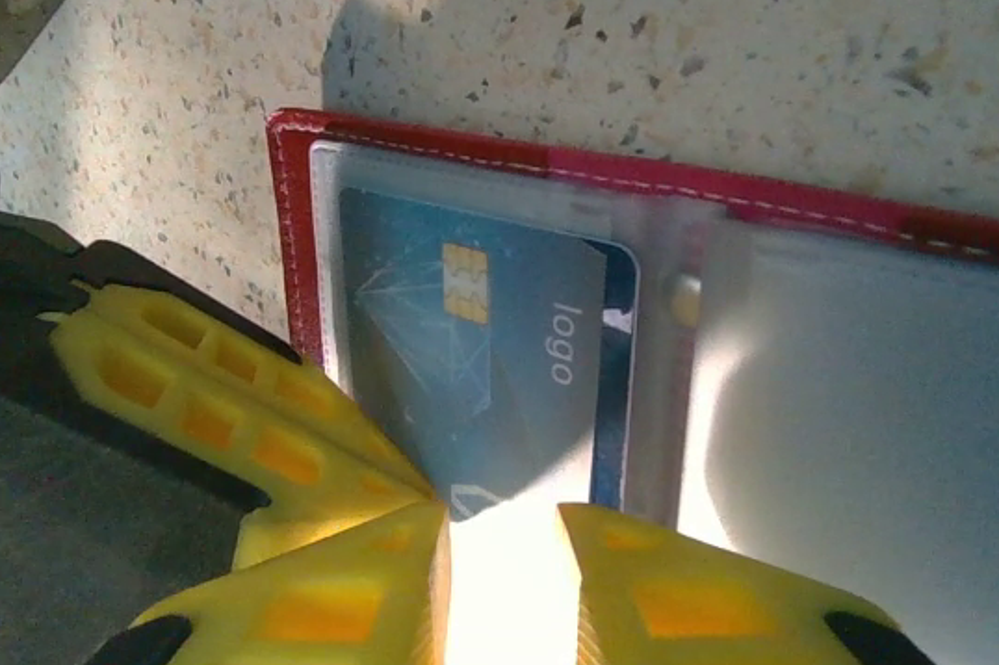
(1) Rotate this picture by 180°. Which side is the blue credit card at pixel column 489, row 355 on relative to the pale snap, left or right?
Solution: Right
(2) Would the pale snap survive a crop that discards the left half of the image?
Solution: Yes
